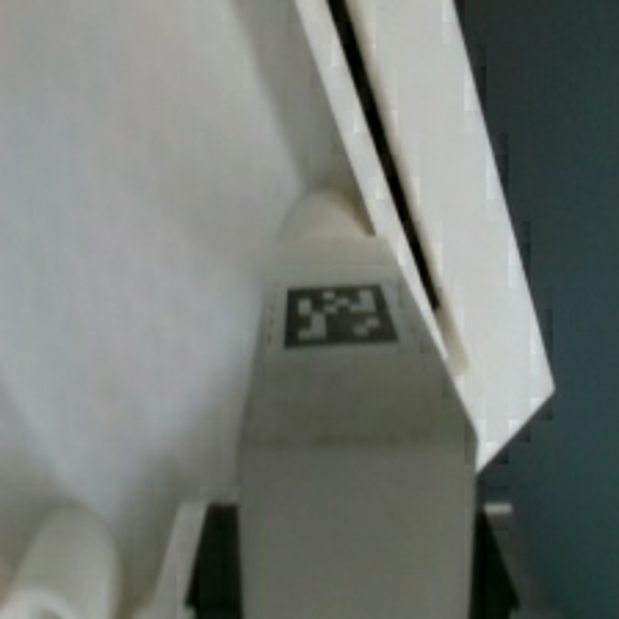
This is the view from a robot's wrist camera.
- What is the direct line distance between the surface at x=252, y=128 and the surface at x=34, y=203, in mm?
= 71
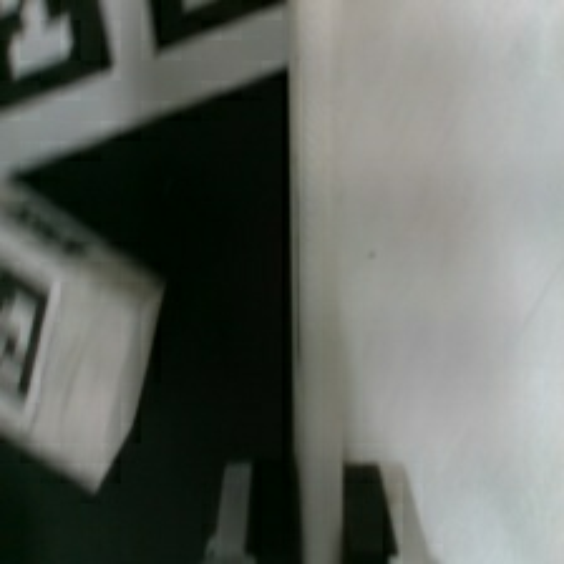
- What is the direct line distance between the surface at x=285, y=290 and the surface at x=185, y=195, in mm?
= 38
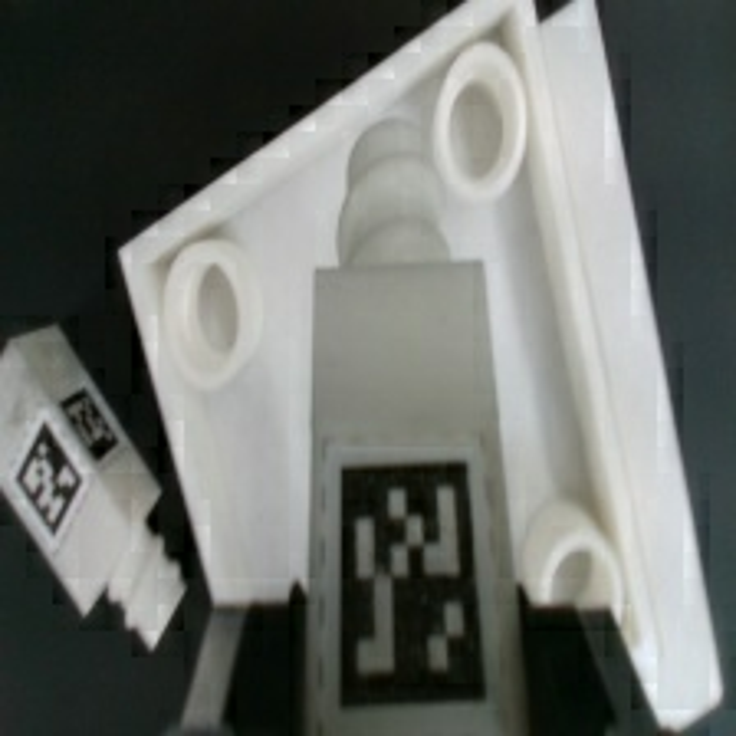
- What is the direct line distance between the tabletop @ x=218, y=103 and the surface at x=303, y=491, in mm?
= 103
